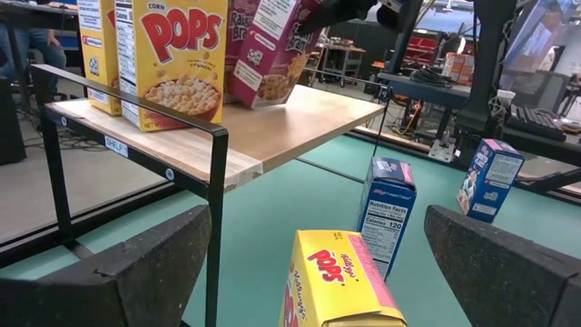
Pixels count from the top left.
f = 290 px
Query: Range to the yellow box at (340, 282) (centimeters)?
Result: 14.7 centimeters
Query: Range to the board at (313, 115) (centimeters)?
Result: 35.5 centimeters
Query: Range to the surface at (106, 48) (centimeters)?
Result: 23.0 centimeters
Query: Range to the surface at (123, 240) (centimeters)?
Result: 32.8 centimeters
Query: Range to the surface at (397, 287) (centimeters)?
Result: 32.5 centimeters
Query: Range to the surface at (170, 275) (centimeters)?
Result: 7.8 centimeters
